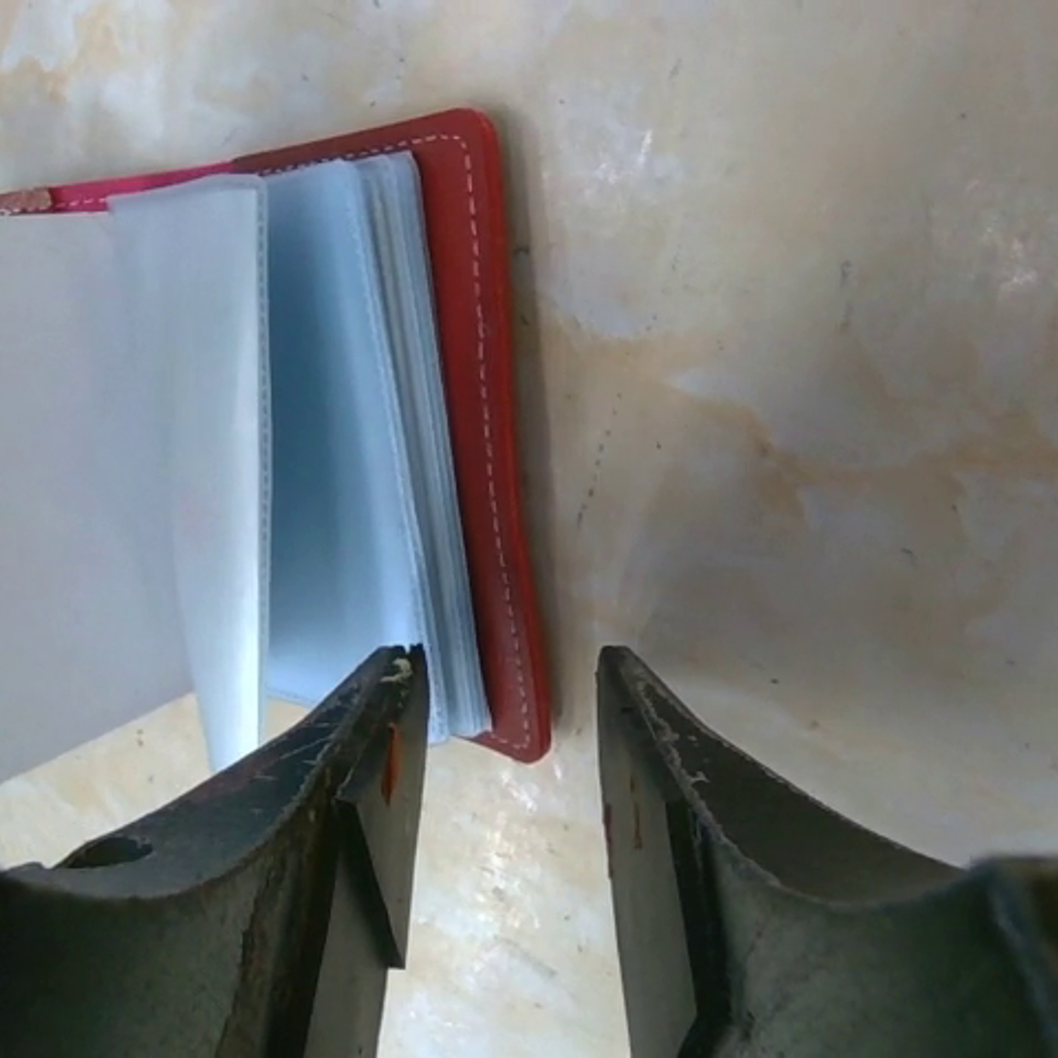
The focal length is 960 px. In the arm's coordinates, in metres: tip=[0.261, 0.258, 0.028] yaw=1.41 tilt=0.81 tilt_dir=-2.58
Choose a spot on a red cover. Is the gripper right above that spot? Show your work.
Red cover: pixel (448, 137)
Spot straight below the gripper: (536, 647)
Offset right in the image ≈ -0.013 m
Offset up in the image ≈ 0.078 m
Image right, in the arm's axes = (cos(yaw), sin(yaw)) = (cos(1.41), sin(1.41)) = (0.160, 0.987)
Image up, in the arm's axes = (-sin(yaw), cos(yaw)) = (-0.987, 0.160)
Move = offset right * image right + offset up * image up = -0.013 * (0.160, 0.987) + 0.078 * (-0.987, 0.160) = (-0.079, 0.000) m
Goal = tip + move = (0.261, 0.258) + (-0.079, 0.000) = (0.182, 0.258) m
Length of the move = sqrt((-0.079)^2 + 0.000^2) = 0.079 m
Lined up (within 0.02 m)? 0.079 >= 0.02, so no
